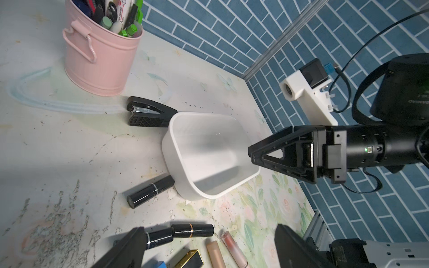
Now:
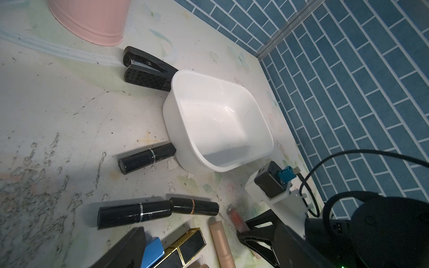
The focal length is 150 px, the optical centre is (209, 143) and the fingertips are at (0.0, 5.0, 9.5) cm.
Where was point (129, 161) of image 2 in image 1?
[136, 197]
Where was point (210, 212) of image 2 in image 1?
[207, 233]
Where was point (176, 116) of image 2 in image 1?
[173, 152]
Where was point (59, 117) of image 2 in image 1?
[79, 165]
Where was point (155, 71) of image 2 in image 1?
[154, 114]
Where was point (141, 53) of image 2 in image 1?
[141, 100]
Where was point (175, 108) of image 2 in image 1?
[172, 146]
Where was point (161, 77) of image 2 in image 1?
[159, 118]
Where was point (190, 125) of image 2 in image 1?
[186, 156]
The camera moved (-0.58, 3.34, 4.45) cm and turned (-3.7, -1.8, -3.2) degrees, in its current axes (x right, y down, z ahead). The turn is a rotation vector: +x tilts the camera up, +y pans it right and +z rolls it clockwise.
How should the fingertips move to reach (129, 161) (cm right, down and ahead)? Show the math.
Same point in image 1: (136, 197)
Lens distortion: small, but non-square pixels can throw off triangulation
Depth by eye ≈ 18.3 cm
Right of the camera ≈ -9.8 cm
Down from the camera ≈ 2.0 cm
From the fingertips = (right, down, depth) - fingertips = (-9.8, 2.0, 18.3) - (0.0, 5.0, 9.5) = (-9.8, -3.0, 8.8) cm
Is that point where the fingertips would close? no
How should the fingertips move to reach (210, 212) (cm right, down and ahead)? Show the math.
Same point in image 1: (207, 233)
Lens distortion: small
Without the rotation = (207, 233) rotated by (3.7, 1.8, 3.2) degrees = (207, 220)
Shift in y = 220 - 212 = 8 px, too small to triangulate
Depth by eye ≈ 23.2 cm
Right of the camera ≈ 0.2 cm
Down from the camera ≈ 10.0 cm
From the fingertips = (right, down, depth) - fingertips = (0.2, 10.0, 23.2) - (0.0, 5.0, 9.5) = (0.2, 5.0, 13.7) cm
Is that point where the fingertips would close? no
